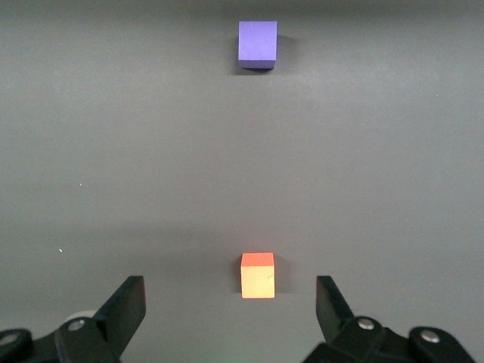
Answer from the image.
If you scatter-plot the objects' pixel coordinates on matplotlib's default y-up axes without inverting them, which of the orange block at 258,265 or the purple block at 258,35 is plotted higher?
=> The orange block.
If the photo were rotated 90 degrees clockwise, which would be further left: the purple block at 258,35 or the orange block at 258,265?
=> The orange block.
